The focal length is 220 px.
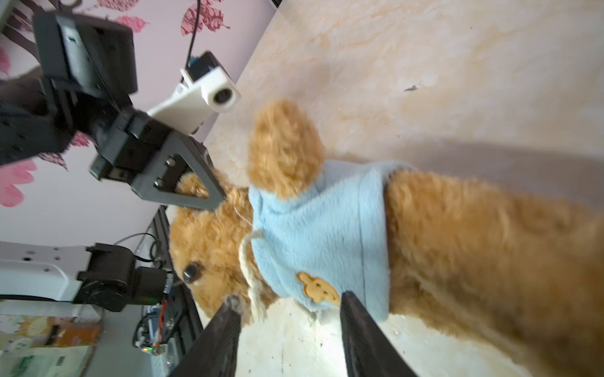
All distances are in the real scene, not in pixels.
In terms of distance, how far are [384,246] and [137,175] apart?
0.701ft

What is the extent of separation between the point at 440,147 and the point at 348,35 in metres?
0.266

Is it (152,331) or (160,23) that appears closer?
(152,331)

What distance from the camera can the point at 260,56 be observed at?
58.8 cm

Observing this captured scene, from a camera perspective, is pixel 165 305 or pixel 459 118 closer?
pixel 459 118

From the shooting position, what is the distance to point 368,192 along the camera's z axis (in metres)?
0.110

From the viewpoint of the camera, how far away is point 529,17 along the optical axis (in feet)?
0.681

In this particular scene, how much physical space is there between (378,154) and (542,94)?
130 mm

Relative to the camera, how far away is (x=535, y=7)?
207 mm

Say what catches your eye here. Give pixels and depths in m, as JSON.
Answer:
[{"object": "light blue shirt", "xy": [316, 230], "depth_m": 0.123}, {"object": "orange bear-face emblem", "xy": [318, 291], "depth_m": 0.134}]

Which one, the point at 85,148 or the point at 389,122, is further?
the point at 85,148

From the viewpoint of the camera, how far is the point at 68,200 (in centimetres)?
53.5

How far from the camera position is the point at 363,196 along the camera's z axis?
111 mm

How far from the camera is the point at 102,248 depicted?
1.190 ft

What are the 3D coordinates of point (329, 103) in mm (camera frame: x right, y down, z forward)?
(41, -125, 339)

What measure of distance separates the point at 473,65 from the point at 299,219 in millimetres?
238

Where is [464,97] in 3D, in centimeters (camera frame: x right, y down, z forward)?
(15.7, -8.3, 21.9)

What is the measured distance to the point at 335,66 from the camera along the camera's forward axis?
364 millimetres
